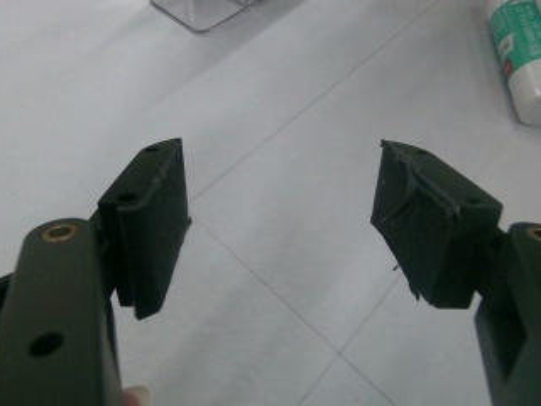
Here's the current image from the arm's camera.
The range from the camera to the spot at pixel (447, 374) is one hundred thirty-nine millimetres.
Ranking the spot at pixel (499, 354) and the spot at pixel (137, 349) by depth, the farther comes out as the spot at pixel (137, 349).
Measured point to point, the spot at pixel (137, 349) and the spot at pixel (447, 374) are one hundred seventeen millimetres apart.
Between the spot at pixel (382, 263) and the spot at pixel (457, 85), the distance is one hundred twenty-nine millimetres.
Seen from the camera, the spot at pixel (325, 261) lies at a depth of one hundred sixty millimetres.
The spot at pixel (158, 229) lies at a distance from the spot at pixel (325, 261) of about ninety-three millimetres.
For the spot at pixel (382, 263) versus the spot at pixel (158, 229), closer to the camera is the spot at pixel (158, 229).
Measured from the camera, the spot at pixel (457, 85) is two hundred twenty millimetres away.
